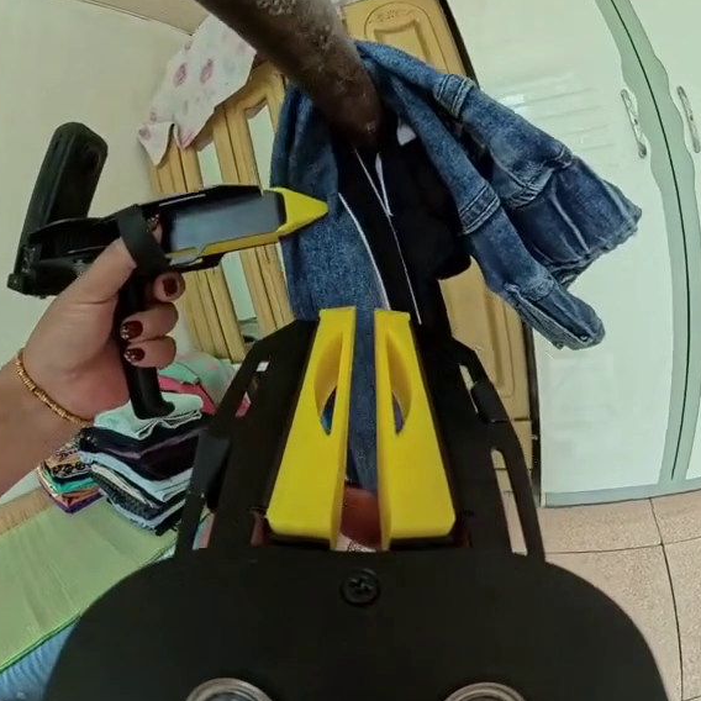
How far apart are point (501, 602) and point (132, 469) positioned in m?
1.214

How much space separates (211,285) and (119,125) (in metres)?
1.282

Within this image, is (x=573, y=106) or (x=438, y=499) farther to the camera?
(x=573, y=106)

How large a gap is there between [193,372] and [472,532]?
1.686 m

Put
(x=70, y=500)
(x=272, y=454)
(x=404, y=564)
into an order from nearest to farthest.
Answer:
(x=404, y=564) < (x=272, y=454) < (x=70, y=500)

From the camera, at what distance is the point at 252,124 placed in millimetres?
1433

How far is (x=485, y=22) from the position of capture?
773mm

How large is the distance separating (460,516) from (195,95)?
2099 millimetres

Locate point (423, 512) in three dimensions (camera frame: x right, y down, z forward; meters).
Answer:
(0.014, 0.032, 0.063)

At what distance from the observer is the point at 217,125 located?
1.486 m

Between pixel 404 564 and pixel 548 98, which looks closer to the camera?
pixel 404 564

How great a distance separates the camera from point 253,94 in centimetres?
134.1

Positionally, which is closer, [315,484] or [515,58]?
[315,484]

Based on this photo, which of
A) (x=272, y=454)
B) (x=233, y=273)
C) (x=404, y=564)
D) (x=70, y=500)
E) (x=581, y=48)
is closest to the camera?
(x=404, y=564)

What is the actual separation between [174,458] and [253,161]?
1.345 metres

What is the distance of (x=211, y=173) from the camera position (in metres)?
1.615

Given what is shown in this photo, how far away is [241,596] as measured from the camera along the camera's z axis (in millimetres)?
46

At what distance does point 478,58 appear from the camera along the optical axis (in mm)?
846

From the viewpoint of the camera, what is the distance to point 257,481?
0.224ft

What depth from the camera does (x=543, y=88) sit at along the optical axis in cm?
79.1

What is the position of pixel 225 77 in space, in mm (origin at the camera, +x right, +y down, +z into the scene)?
(-615, -1283, 1261)

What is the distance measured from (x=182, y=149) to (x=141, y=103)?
2.275 ft

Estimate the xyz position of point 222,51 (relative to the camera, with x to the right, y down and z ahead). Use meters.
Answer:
(-0.646, -1.442, 1.223)
